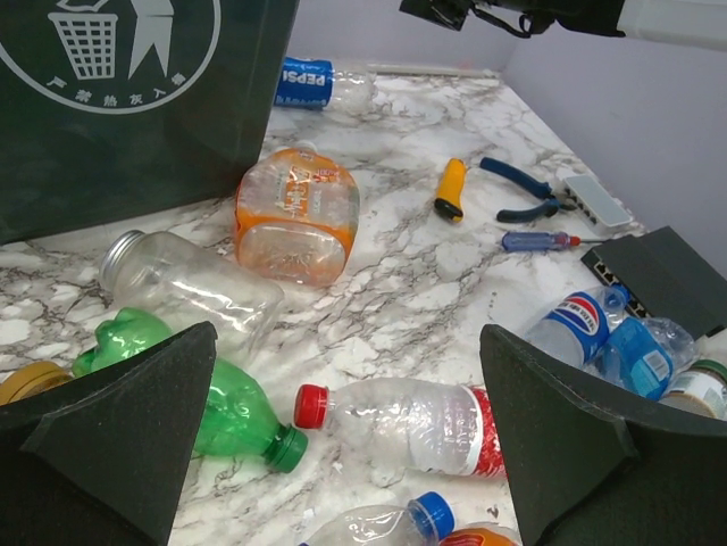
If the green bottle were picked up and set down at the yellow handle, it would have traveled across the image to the right.
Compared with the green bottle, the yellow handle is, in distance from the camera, farther.
